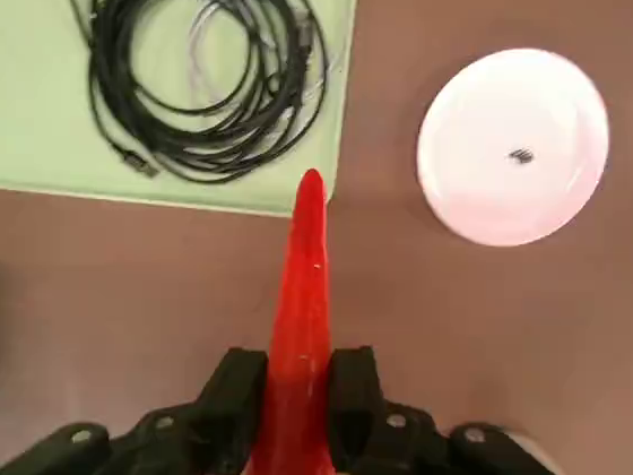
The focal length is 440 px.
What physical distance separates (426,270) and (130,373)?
33.0cm

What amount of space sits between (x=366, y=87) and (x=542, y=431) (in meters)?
0.433

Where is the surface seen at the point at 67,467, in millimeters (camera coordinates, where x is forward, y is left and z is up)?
(89, 50, -46)

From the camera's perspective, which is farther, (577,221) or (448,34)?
(577,221)

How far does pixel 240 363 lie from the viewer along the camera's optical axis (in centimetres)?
13.0

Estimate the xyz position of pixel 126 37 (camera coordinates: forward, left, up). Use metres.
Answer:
(0.382, 0.167, 0.175)

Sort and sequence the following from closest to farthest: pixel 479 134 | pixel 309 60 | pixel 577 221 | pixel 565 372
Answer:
pixel 309 60
pixel 479 134
pixel 577 221
pixel 565 372

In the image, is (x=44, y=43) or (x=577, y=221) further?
(x=577, y=221)

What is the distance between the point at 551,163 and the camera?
0.421 metres

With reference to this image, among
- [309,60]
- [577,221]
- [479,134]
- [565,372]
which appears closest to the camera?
[309,60]

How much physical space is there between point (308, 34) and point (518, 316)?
1.164ft

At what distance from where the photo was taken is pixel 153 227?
43.2cm

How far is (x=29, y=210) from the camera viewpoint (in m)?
0.425

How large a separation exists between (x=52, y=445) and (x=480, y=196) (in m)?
0.407

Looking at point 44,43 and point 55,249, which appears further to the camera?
point 55,249

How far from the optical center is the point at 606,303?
1.515 feet

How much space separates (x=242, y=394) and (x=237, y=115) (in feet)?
1.081

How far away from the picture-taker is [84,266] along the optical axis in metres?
0.439

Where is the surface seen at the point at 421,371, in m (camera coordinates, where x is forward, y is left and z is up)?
(0.476, -0.114, -0.146)

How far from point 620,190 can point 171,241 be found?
0.454 meters

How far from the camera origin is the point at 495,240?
0.433 meters

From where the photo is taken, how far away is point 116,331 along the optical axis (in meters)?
0.456

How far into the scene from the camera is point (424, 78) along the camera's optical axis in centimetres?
40.5
